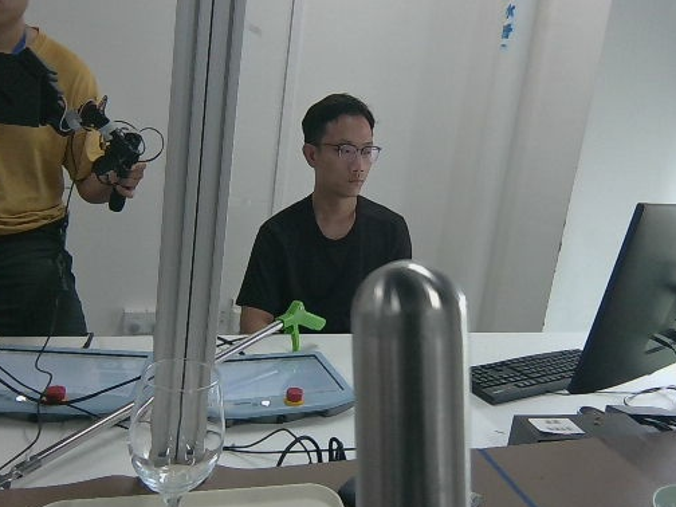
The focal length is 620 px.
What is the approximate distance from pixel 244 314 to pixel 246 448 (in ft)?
2.413

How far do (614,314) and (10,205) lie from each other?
4.712 ft

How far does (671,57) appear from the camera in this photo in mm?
2250

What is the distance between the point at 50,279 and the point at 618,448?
50.14 inches

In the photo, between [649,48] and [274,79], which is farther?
[274,79]

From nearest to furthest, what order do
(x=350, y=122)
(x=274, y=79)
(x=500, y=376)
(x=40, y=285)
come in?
(x=500, y=376) < (x=40, y=285) < (x=350, y=122) < (x=274, y=79)

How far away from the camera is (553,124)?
2.325 metres

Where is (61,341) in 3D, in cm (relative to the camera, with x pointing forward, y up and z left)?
(129.6, -17.9, 56.2)

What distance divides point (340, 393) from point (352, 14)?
1.844 m

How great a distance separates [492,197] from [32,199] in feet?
5.649

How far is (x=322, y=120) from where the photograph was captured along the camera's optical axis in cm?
163.6

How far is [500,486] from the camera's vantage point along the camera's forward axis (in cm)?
75.4

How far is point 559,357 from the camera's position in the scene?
1.469 m

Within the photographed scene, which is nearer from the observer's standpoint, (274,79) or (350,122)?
(350,122)

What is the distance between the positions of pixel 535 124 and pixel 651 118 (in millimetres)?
420

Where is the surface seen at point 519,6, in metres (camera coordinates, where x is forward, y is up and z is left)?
(2.433, 0.975, -0.715)

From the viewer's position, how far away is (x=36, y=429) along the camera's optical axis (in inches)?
38.06

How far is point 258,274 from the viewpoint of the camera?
5.529 feet

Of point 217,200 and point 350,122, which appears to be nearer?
point 217,200

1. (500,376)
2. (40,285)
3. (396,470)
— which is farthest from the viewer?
(40,285)

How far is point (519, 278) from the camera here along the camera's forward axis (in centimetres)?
248.4

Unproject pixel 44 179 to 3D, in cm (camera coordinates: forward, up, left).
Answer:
(168.7, 19.6, 77.1)

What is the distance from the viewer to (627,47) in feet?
7.124
